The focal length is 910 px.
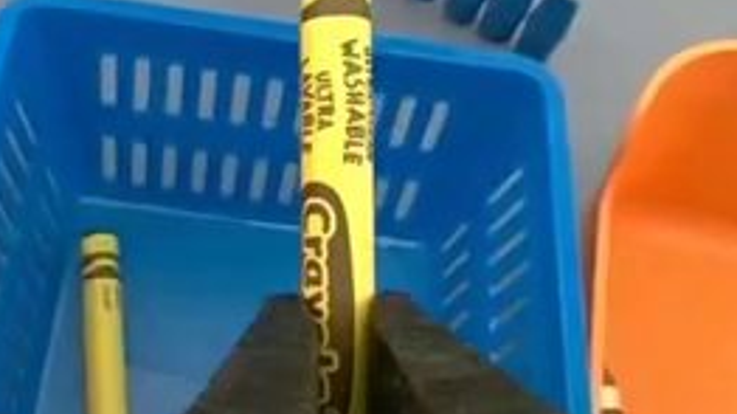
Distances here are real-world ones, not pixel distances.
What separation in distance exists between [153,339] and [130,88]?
0.056 meters

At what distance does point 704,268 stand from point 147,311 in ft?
0.454

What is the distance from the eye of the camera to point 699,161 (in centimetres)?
22.6

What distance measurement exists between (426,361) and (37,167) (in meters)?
0.124

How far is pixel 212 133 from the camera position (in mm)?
200

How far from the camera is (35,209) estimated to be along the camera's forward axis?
0.605ft

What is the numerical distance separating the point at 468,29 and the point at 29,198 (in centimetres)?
14.1

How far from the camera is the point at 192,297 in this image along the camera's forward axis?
0.681 feet

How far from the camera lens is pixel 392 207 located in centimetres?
21.9

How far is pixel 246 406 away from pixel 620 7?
9.40 inches

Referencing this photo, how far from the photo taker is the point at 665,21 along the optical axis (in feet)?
0.939

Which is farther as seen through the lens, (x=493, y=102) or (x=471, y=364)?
(x=493, y=102)

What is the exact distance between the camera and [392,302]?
0.341 feet

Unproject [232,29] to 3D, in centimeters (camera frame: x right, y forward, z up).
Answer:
(-2.7, 17.9, 3.5)

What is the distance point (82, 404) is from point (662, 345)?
0.136m

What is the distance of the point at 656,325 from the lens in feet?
0.755

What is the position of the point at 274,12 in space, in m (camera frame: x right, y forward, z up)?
(-0.027, 0.257, 0.055)

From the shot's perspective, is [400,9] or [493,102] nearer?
[493,102]

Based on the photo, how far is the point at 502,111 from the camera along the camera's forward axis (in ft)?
0.636

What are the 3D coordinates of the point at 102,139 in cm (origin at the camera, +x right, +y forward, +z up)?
(-6.0, 20.0, 1.5)

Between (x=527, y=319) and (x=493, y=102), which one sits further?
(x=493, y=102)

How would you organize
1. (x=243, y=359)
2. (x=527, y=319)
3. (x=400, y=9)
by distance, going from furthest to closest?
(x=400, y=9)
(x=527, y=319)
(x=243, y=359)

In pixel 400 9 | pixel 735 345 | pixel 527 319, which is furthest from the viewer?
pixel 400 9
